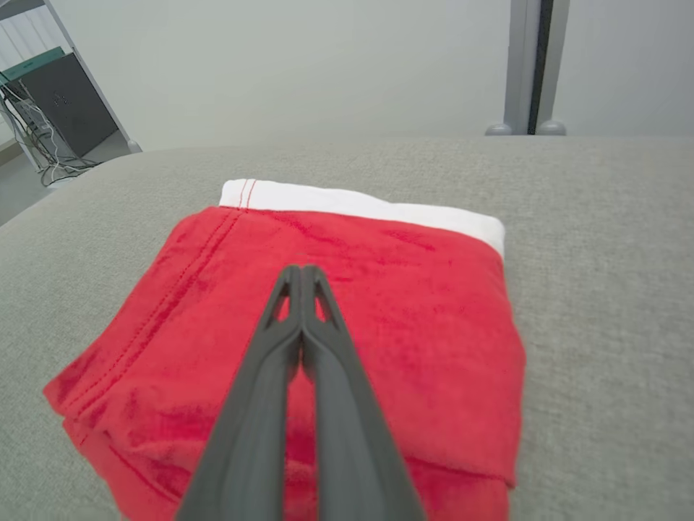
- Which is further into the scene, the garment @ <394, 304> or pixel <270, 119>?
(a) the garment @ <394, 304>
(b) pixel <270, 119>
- b
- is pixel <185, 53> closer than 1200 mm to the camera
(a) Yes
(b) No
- a
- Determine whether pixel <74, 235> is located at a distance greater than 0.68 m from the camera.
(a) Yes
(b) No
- b
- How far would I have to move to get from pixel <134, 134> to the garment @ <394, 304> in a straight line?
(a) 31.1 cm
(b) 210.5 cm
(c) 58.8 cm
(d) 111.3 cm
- d
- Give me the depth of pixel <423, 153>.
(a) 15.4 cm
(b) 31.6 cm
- b
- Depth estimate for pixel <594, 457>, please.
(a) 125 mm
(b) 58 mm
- a
